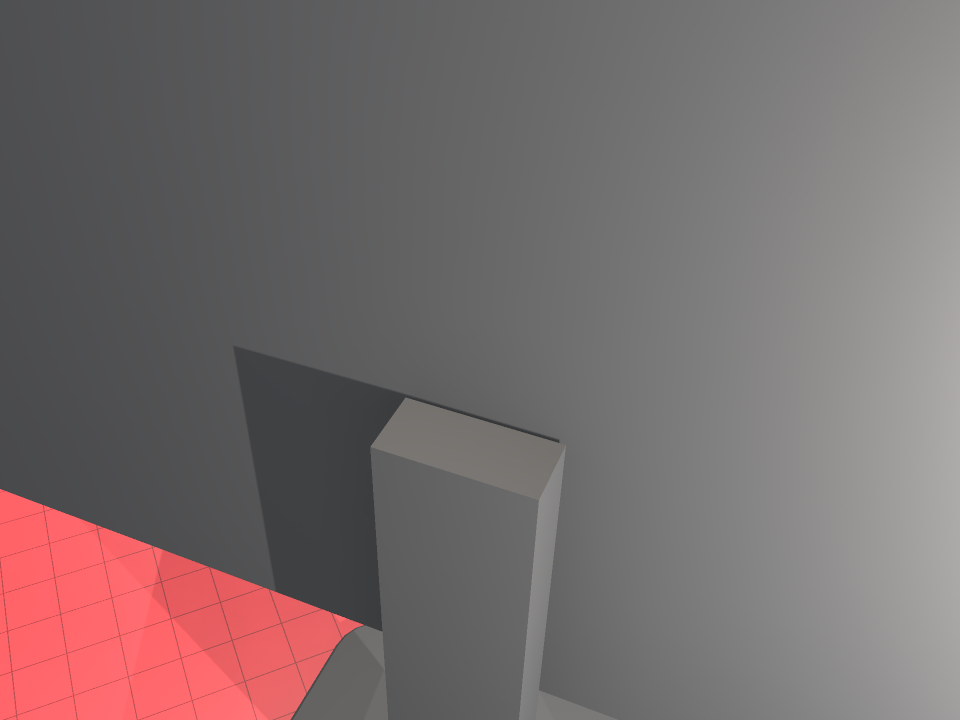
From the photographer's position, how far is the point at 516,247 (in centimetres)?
26.8

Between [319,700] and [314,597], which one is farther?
[319,700]

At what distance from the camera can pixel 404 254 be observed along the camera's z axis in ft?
0.936

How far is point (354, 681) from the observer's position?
0.541 meters

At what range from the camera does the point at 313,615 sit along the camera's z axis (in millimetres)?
586

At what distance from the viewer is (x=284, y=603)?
1.944 ft

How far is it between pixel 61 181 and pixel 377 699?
0.332 metres

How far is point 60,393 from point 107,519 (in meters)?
0.075

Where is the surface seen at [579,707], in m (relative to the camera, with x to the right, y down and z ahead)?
(0.054, 0.189, 0.532)

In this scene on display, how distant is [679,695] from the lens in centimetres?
35.9

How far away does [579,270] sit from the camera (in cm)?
26.5

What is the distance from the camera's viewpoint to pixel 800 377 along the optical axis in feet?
0.846

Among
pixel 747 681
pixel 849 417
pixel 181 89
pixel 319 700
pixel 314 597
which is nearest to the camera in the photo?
pixel 849 417

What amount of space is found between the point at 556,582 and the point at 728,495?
82 mm

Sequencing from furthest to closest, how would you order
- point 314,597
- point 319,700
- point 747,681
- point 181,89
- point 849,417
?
point 319,700 > point 314,597 > point 747,681 > point 181,89 > point 849,417

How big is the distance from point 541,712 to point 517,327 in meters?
0.317

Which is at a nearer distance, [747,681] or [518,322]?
[518,322]

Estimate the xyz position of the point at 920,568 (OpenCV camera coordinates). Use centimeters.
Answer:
(12.6, 6.0, 28.0)

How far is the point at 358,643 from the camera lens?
0.560m

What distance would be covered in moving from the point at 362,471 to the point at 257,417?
0.044 m

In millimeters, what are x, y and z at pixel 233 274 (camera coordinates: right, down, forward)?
(-80, -28, 318)
